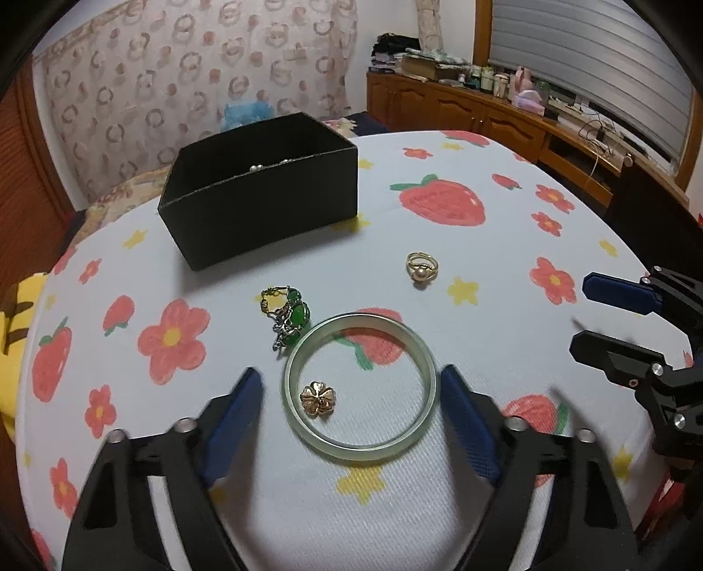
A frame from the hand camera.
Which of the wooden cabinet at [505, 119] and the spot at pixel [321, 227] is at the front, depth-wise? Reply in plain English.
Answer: Between the wooden cabinet at [505, 119] and the spot at pixel [321, 227], the one more in the foreground is the spot at pixel [321, 227].
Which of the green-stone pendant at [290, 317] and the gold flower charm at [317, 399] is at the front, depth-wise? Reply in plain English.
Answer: Between the green-stone pendant at [290, 317] and the gold flower charm at [317, 399], the one more in the foreground is the gold flower charm.
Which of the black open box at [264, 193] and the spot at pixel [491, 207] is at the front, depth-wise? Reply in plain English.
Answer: Between the black open box at [264, 193] and the spot at pixel [491, 207], the one more in the foreground is the black open box at [264, 193].
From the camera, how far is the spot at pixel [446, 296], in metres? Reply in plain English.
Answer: The z-distance from the camera to the spot at pixel [446, 296] is 0.150 m.
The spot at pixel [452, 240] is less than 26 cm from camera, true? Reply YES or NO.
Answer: YES
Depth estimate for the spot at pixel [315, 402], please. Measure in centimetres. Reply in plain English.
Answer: Along the camera's viewing axis, the spot at pixel [315, 402] is 11.2 cm out.
